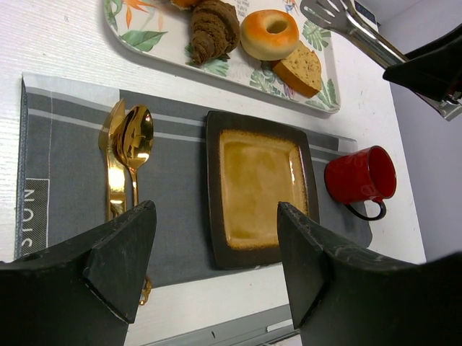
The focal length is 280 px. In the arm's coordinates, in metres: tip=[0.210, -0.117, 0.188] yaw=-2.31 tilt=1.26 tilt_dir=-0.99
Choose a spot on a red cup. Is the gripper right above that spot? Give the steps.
Red cup: pixel (362, 176)
Spot straight below the gripper: (117, 231)
Offset right in the picture ≈ 0.346 m
Offset up in the picture ≈ 0.100 m
Picture right, in the arm's axes = (cos(yaw), sin(yaw)) = (cos(-2.31), sin(-2.31)) = (-0.674, -0.739)
Picture up, in the arm's axes = (-sin(yaw), cos(yaw)) = (0.739, -0.674)
Move = offset right × picture right + offset up × picture up = 0.346 × (-0.674, -0.739) + 0.100 × (0.739, -0.674) = (-0.159, -0.323) m
Goal = tip + move = (0.210, -0.117) + (-0.159, -0.323) = (0.051, -0.440) m
Distance to move = √((-0.159)² + (-0.323)²) = 0.360 m
Lined up (within 0.02 m)? 0.360 ≥ 0.02, so no
